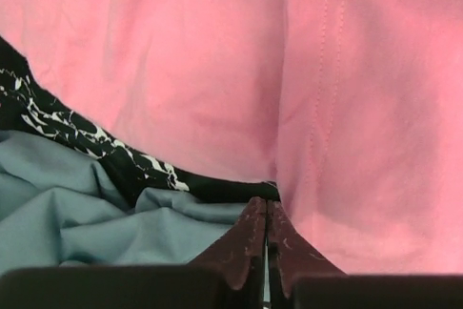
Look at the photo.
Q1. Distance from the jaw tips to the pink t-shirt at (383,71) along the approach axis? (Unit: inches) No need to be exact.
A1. About 1 inch along the axis.

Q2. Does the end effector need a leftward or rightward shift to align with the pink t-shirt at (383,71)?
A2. I'm going with right.

